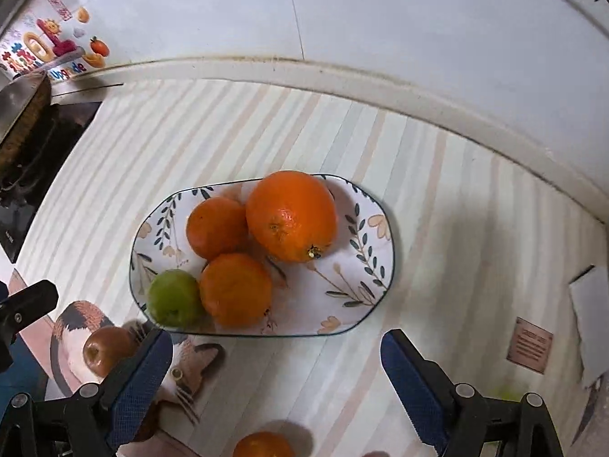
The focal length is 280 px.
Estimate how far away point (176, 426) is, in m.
0.252
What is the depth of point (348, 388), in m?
0.236
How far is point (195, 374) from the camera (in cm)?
26.7
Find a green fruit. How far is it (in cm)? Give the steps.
Position in the image: (173, 297)
Opposite edges: (167, 270), (179, 328)
Size in pixels = √((179 − 167)² + (328 − 270)²) = 59 px
True size ≈ 5.3 cm
Distance = focal length × true size / size in pixels = 280 × 5.3 / 59 = 25.2 cm
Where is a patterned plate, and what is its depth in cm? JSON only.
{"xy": [326, 295], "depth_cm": 25.8}
